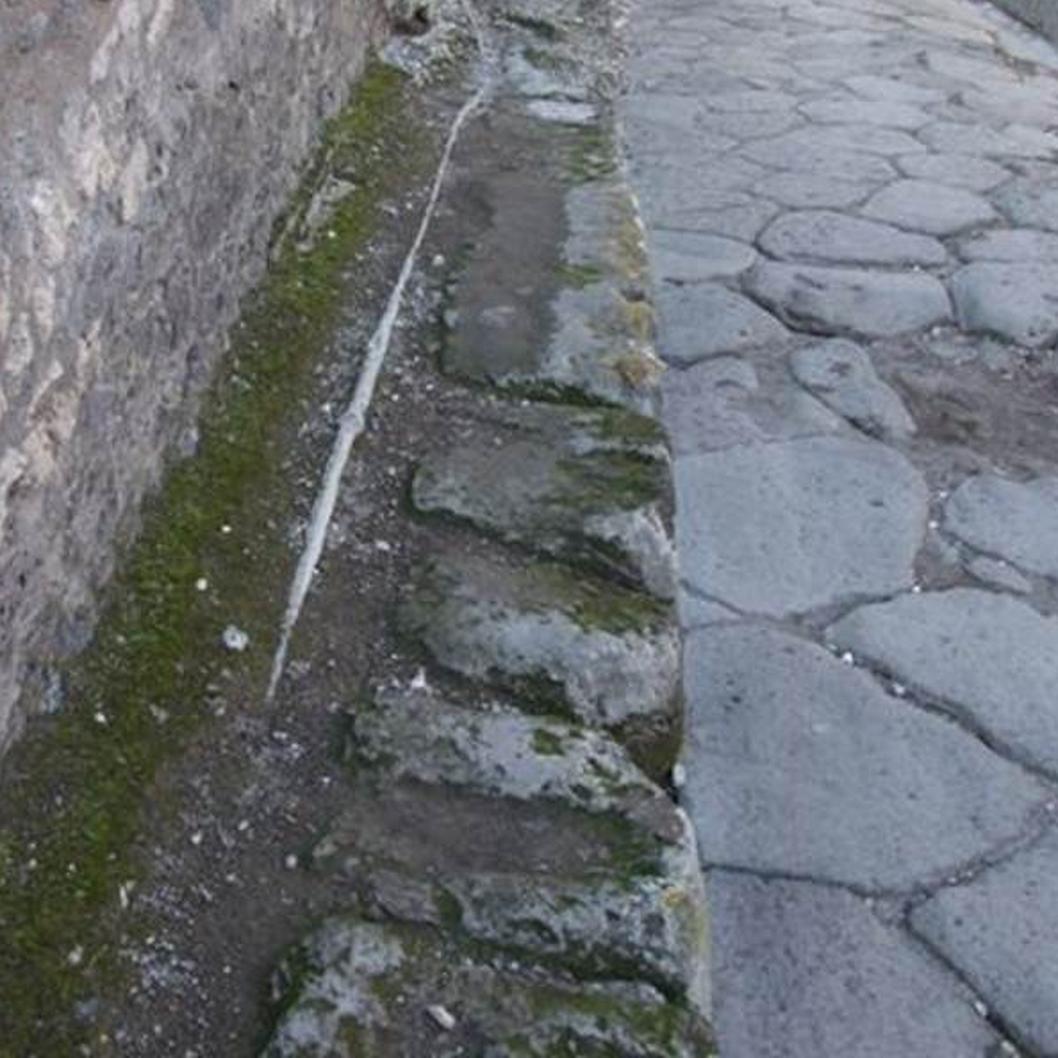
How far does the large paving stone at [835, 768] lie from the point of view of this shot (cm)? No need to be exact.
The large paving stone at [835, 768] lies at roughly 337 centimetres from the camera.
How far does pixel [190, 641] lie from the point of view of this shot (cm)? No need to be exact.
Pixel [190, 641] lies at roughly 301 centimetres from the camera.
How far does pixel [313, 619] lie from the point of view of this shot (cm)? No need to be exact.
Pixel [313, 619] lies at roughly 311 centimetres from the camera.
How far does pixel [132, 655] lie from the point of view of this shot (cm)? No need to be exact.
Pixel [132, 655] lies at roughly 296 centimetres from the camera.
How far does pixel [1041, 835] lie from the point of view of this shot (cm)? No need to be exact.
Pixel [1041, 835] lies at roughly 327 centimetres from the camera.
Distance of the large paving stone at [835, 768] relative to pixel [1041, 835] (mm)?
The straight-line distance between pixel [1041, 835] and the large paving stone at [835, 768] is 292 millimetres.
